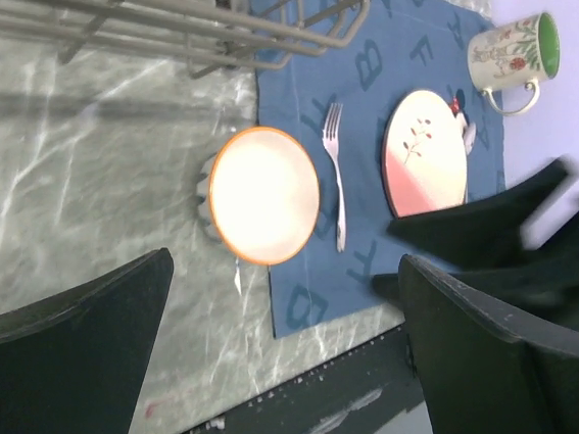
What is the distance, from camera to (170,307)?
33.1 centimetres

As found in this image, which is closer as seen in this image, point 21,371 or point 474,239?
point 21,371

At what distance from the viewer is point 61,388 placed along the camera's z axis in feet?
0.278

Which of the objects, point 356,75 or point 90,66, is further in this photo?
point 356,75

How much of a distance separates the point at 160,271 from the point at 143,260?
0.013 metres

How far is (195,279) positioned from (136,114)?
14.2cm

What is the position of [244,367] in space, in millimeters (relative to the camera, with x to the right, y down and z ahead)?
(-42, 142, 380)

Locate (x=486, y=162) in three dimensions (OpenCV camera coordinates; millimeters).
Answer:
(352, -97, 702)

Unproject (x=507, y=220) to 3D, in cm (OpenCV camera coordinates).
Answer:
(14.2, 0.2, 25.7)

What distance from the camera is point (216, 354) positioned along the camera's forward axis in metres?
0.360

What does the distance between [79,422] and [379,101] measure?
0.477 m

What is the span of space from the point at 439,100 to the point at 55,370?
0.601 metres

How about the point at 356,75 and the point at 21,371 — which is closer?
the point at 21,371

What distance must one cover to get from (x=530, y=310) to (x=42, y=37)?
340 mm

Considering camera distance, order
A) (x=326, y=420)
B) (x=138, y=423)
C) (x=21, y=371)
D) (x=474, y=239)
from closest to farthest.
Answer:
1. (x=21, y=371)
2. (x=474, y=239)
3. (x=138, y=423)
4. (x=326, y=420)

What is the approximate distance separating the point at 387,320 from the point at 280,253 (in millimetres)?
252

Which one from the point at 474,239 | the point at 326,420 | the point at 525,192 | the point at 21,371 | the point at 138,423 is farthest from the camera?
the point at 326,420

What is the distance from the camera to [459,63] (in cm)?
63.4

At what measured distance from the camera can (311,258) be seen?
1.406 feet

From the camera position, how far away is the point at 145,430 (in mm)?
320

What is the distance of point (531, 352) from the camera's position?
2.46 inches

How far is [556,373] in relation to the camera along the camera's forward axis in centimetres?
5.6

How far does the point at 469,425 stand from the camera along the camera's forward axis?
3.37 inches
